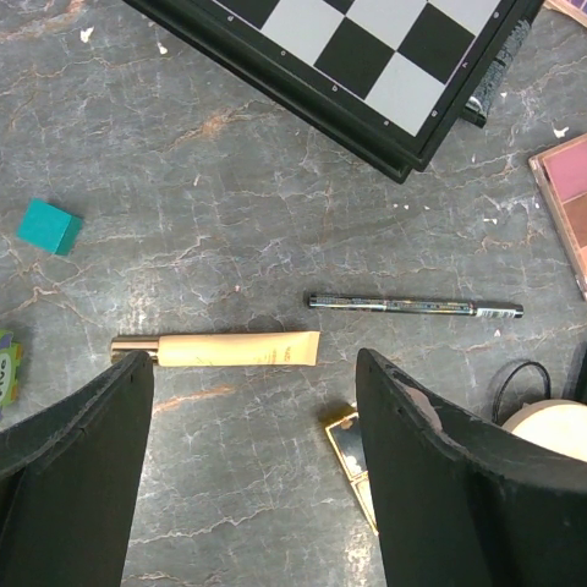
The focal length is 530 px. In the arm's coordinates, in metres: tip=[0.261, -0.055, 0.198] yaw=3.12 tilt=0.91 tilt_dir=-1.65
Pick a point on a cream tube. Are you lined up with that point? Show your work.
Cream tube: at (274, 347)
Going straight down, the gripper lands at: (236, 334)
Gap right in the image ≈ 0.023 m
Gap up in the image ≈ -0.009 m
Image right, in the arm's axes = (cos(yaw), sin(yaw)) = (cos(3.12), sin(3.12)) = (-1.000, 0.022)
Image up, in the arm's axes = (-sin(yaw), cos(yaw)) = (-0.022, -1.000)
Move = gap right × image right + gap up × image up = 0.023 × (-1.000, 0.022) + (-0.009) × (-0.022, -1.000) = (-0.023, 0.010) m
Target = tip + move = (0.261, -0.055) + (-0.023, 0.010) = (0.238, -0.045) m
Distance to move = √((-0.023)² + 0.010²) = 0.025 m
Lined up (within 0.02 m)? 0.025 ≥ 0.02, so no
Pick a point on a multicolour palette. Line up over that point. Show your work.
Multicolour palette: at (572, 170)
Going straight down, the gripper lands at: (236, 334)
Gap right in the image ≈ 0.222 m
Gap up in the image ≈ 0.104 m
Image right, in the arm's axes = (cos(yaw), sin(yaw)) = (cos(3.12), sin(3.12)) = (-1.000, 0.022)
Image up, in the arm's axes = (-sin(yaw), cos(yaw)) = (-0.022, -1.000)
Move = gap right × image right + gap up × image up = 0.222 × (-1.000, 0.022) + 0.104 × (-0.022, -1.000) = (-0.224, -0.099) m
Target = tip + move = (0.261, -0.055) + (-0.224, -0.099) = (0.037, -0.154) m
Distance to move = √((-0.224)² + (-0.099)²) = 0.245 m
Lined up to begin with (within 0.02 m)? 0.245 ≥ 0.02, so no
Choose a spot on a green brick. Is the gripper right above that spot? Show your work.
Green brick: at (50, 226)
Going straight down, the gripper lands at: (236, 334)
Gap right in the image ≈ -0.105 m
Gap up in the image ≈ 0.064 m
Image right, in the arm's axes = (cos(yaw), sin(yaw)) = (cos(3.12), sin(3.12)) = (-1.000, 0.022)
Image up, in the arm's axes = (-sin(yaw), cos(yaw)) = (-0.022, -1.000)
Move = gap right × image right + gap up × image up = -0.105 × (-1.000, 0.022) + 0.064 × (-0.022, -1.000) = (0.104, -0.066) m
Target = tip + move = (0.261, -0.055) + (0.104, -0.066) = (0.365, -0.121) m
Distance to move = √(0.104² + (-0.066)²) = 0.123 m
Lined up (within 0.02 m)? 0.123 ≥ 0.02, so no
